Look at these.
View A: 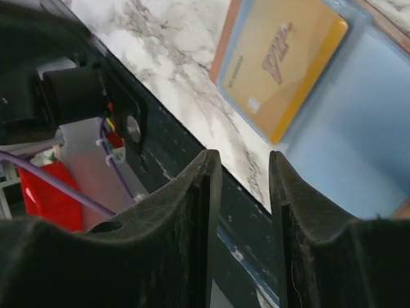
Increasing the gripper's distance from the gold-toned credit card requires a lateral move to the left.
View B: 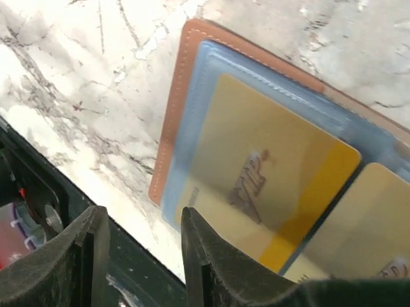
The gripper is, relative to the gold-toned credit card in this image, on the left.
